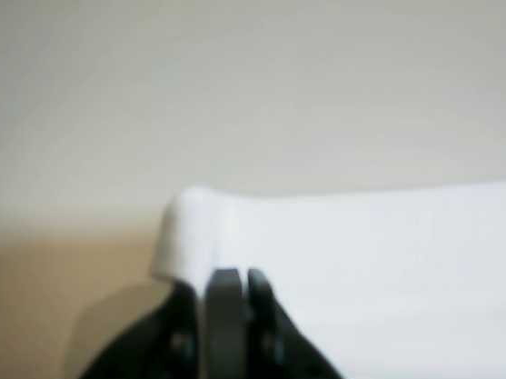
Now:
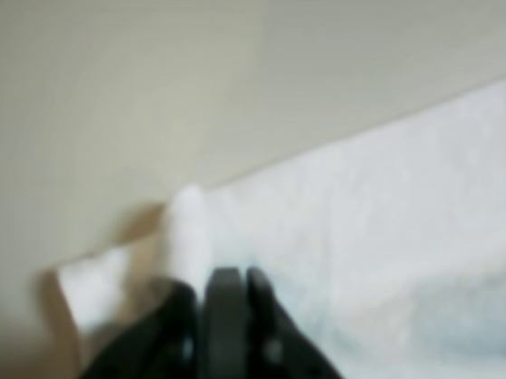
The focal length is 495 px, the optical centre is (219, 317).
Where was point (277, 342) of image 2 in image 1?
on the gripper
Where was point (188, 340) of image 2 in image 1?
on the gripper
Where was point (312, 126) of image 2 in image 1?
out of view
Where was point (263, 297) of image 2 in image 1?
on the gripper
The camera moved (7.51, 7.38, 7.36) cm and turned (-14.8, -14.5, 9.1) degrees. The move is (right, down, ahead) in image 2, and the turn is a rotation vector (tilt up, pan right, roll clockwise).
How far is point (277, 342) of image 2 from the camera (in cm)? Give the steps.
Same point in image 1: it moves with the camera, so can't triangulate
Depth ~ 9.4 cm
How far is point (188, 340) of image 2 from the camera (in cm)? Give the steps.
Same point in image 1: it moves with the camera, so can't triangulate
Depth ~ 10.0 cm
